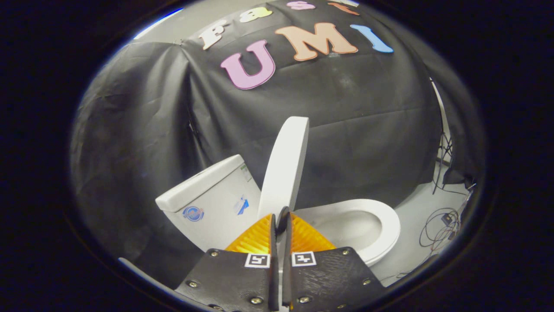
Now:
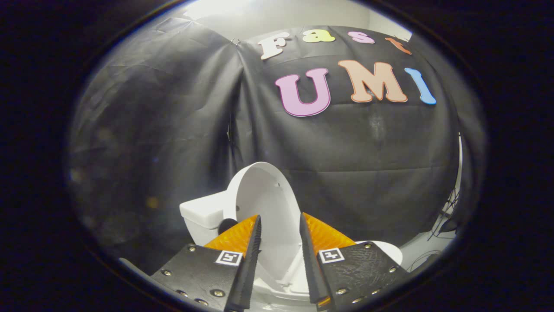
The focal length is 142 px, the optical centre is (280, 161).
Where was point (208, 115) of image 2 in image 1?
[165, 115]
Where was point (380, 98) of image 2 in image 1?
[326, 52]
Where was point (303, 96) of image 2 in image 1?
[249, 70]
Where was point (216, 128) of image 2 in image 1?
[176, 123]
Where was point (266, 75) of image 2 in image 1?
[212, 62]
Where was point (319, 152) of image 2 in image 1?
[278, 116]
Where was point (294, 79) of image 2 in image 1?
[237, 58]
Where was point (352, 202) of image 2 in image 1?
[328, 158]
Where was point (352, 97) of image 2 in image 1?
[295, 57]
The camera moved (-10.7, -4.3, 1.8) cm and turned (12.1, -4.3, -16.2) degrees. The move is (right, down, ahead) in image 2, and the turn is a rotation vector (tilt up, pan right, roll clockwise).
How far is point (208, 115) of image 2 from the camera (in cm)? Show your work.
Same point in image 1: (165, 115)
Lens distortion: too large to triangulate
Estimated depth: about 57.0 cm
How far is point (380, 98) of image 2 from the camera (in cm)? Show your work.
Same point in image 1: (326, 52)
Lens distortion: too large to triangulate
Estimated depth: about 53.4 cm
